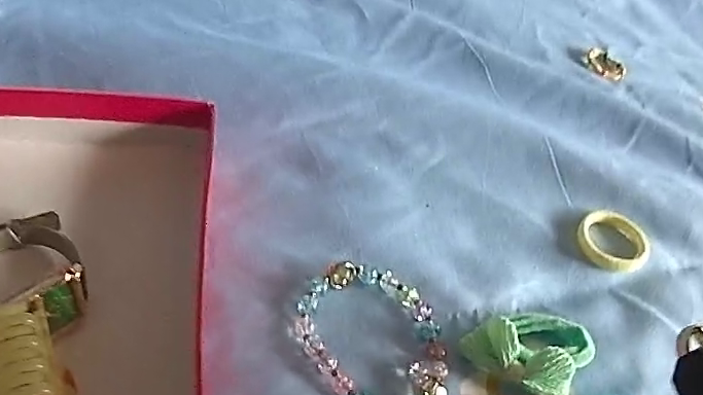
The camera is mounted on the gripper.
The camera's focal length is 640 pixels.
(1) Which side of the frame, left or right, is free of the green scrunchie?
[1] right
[2] left
Solution: 2
(2) Bucketing x into two bins where bin 0 is the right half, which does the green scrunchie fall in, column 0 or column 1?
[1] column 0
[2] column 1
Solution: 1
